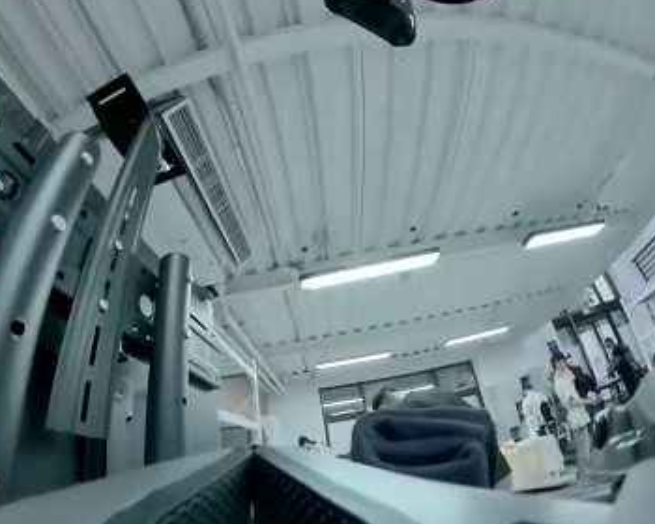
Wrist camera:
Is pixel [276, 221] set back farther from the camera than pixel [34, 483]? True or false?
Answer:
true
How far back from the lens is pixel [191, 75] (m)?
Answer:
Roughly 1.13 m from the viewpoint.
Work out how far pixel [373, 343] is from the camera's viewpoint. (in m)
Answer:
Depth: 4.24 m.
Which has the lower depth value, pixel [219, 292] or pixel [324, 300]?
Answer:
Pixel [219, 292], I think.
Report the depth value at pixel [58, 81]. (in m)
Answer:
It's roughly 0.98 m from the lens.
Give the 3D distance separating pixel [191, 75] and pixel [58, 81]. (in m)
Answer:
~0.78 m
